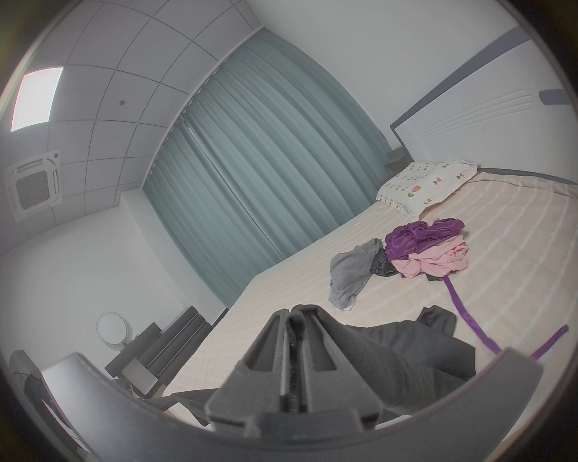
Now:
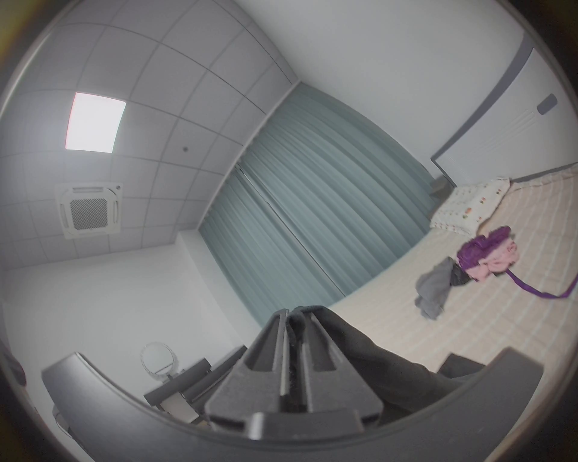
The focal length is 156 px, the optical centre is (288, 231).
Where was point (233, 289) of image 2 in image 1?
[180, 251]
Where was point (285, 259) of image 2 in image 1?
[227, 220]
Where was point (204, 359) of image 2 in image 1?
[154, 323]
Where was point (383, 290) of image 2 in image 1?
[313, 260]
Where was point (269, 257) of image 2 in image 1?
[211, 217]
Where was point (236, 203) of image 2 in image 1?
[178, 159]
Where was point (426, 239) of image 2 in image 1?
[367, 211]
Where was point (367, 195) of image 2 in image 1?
[315, 157]
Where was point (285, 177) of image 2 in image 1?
[229, 131]
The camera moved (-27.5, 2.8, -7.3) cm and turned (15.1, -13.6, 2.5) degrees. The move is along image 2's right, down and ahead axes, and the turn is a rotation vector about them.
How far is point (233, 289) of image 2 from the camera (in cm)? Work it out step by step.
In image 1: (180, 251)
Lens distortion: too large to triangulate
Depth ≈ 273.1 cm
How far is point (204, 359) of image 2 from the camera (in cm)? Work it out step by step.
In image 1: (154, 323)
Lens distortion: too large to triangulate
Depth ≈ 158.0 cm
